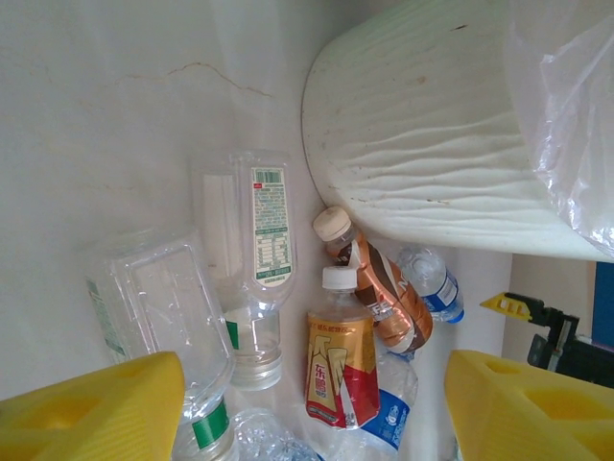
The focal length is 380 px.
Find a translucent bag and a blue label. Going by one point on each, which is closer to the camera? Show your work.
Translucent bag: pixel (559, 43), depth ≈ 15.8 cm
Blue label: pixel (387, 426), depth ≈ 34.8 cm
Depths: 15.8 < 34.8
Closer to the camera: translucent bag
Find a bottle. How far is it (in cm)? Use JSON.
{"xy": [404, 322], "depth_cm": 36.0}
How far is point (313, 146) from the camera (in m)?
0.33
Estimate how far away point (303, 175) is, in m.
0.34
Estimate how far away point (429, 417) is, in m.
0.51
